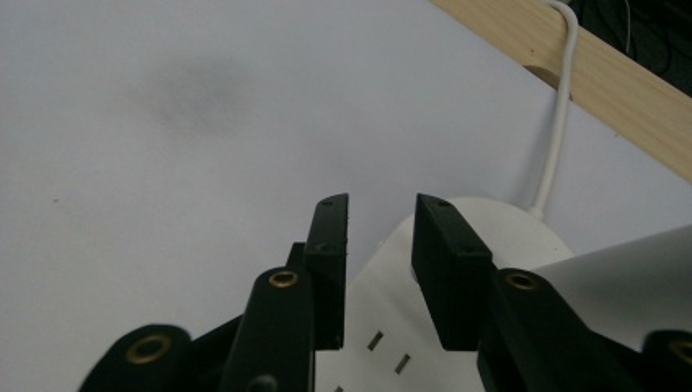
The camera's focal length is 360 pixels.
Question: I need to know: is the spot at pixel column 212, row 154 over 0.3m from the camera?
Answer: no

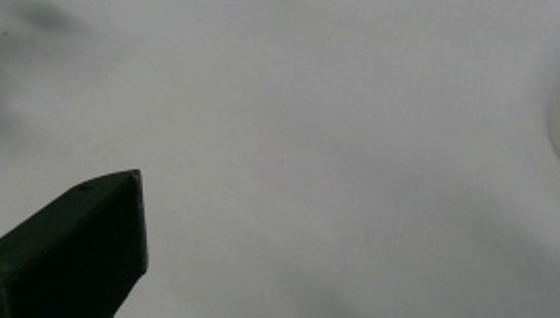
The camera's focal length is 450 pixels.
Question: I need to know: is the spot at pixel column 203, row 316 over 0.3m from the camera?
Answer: no

